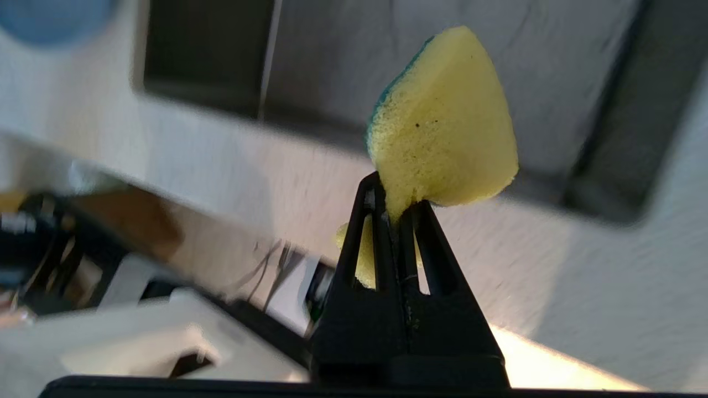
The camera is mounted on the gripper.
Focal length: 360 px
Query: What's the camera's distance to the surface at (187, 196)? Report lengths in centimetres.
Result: 38.9 centimetres.
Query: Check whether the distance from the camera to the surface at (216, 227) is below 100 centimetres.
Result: No.
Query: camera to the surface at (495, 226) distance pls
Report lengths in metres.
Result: 0.268 metres.
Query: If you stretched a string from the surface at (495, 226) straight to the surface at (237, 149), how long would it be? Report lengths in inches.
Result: 9.8 inches.
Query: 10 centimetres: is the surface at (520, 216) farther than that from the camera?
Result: Yes.
